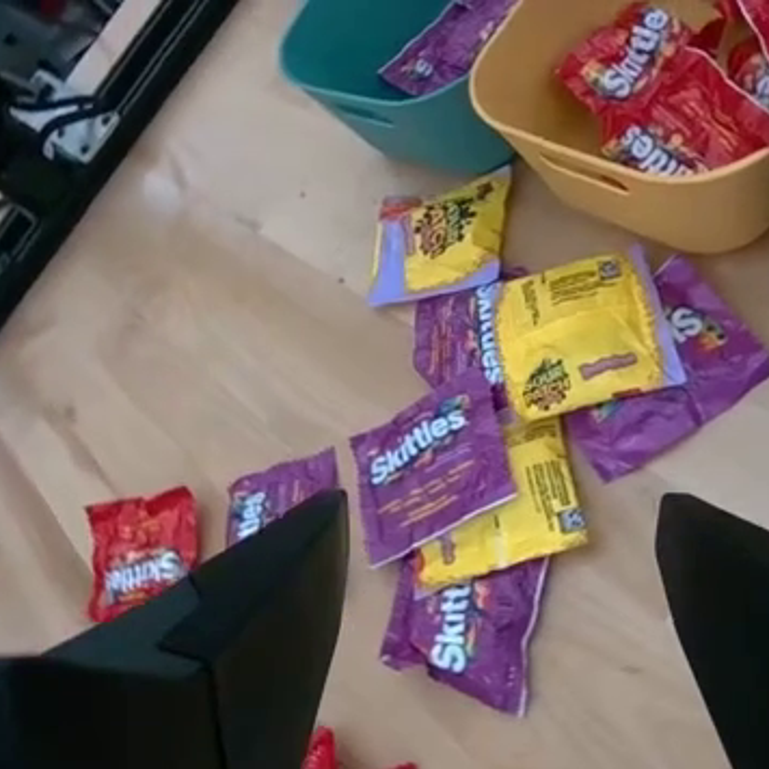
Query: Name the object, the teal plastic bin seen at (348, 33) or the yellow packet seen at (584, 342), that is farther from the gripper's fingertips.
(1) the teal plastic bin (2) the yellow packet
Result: 1
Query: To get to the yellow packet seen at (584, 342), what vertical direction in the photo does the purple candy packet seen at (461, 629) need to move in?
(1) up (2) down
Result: 1
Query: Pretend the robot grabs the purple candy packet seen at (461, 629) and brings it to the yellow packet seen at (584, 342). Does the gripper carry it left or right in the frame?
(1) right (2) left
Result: 1
